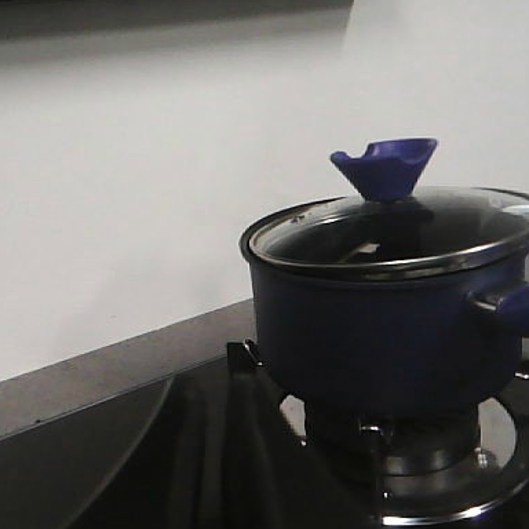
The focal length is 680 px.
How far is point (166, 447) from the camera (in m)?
0.086
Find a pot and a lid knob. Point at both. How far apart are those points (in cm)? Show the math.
Pot: pixel (396, 303), depth ≈ 33.4 cm
Lid knob: pixel (386, 172), depth ≈ 37.1 cm
Offset across the image ≈ 6.8 cm
Depth offset = 37.1 − 33.4 = 3.7 cm
Total distance = √(offset across the image² + depth offset²) = √(6.8² + 3.7²) = 7.7 cm
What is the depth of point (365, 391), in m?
0.356
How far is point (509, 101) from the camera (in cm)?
81.1
